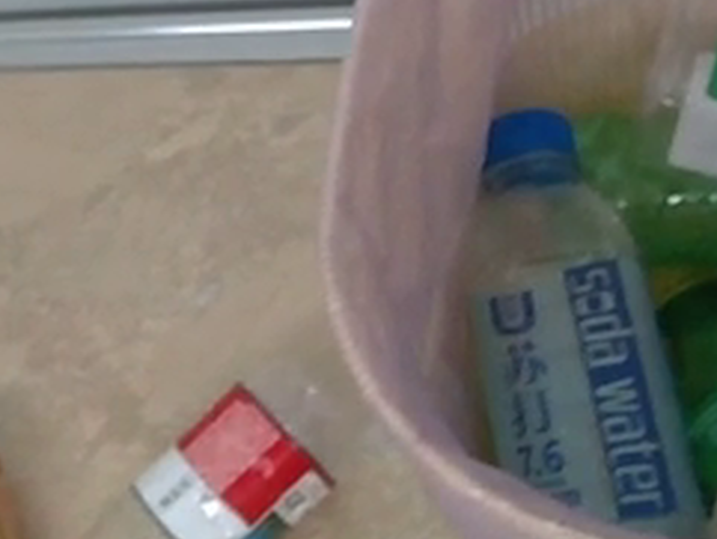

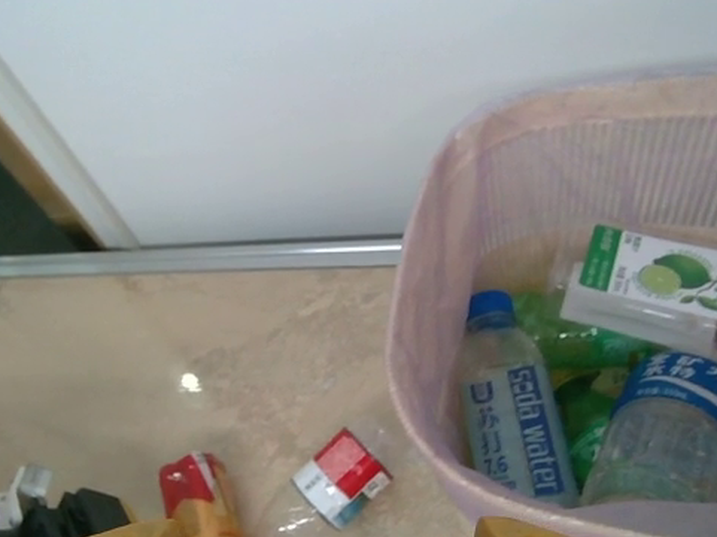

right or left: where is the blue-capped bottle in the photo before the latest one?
Right.

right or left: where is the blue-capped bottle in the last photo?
Right.

